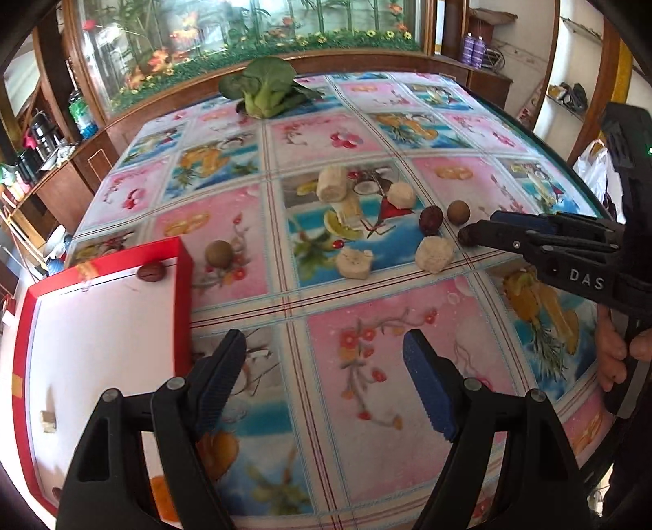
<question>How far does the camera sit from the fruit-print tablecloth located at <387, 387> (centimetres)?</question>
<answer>Its depth is about 13.3cm.</answer>
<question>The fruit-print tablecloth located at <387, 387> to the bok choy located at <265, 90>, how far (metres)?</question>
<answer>Roughly 0.398m.</answer>
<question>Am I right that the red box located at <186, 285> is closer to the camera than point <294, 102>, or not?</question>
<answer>Yes</answer>
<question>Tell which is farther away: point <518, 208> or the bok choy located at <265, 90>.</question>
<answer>I'd go with the bok choy located at <265, 90>.</answer>
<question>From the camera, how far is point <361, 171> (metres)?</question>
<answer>The depth is 0.242m.</answer>
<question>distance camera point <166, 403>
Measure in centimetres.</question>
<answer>It's roughly 5.7cm from the lens.</answer>
